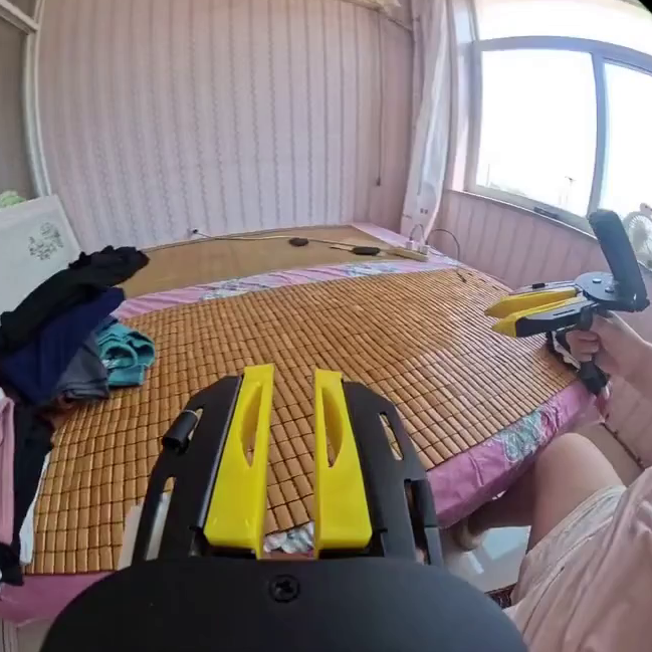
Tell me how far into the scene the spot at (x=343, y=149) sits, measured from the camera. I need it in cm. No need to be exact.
~207 cm

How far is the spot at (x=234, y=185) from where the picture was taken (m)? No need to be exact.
~1.82 m

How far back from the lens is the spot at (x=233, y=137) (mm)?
~1638 mm

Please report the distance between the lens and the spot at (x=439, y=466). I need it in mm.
~474 mm

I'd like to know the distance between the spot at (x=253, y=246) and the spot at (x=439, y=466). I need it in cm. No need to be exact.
~159 cm

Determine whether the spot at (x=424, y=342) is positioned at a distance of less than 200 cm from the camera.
Yes

